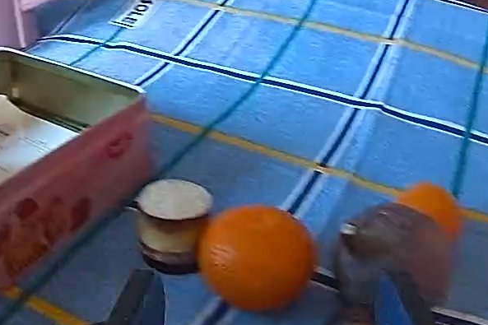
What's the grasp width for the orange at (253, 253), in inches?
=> About 1.8 in.
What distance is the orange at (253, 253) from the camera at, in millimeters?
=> About 187 mm.
